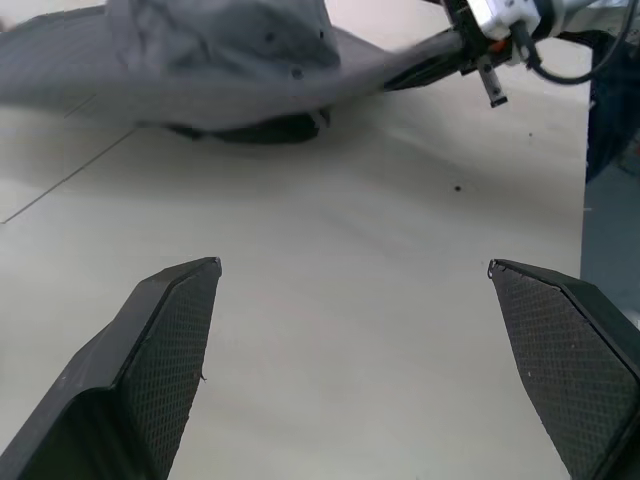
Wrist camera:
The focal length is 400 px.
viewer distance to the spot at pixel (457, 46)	11.6in.
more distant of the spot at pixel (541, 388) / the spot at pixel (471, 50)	The spot at pixel (471, 50).
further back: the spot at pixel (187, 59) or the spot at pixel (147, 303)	The spot at pixel (187, 59).
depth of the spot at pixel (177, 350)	2.9in.
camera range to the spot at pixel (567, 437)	2.8in.
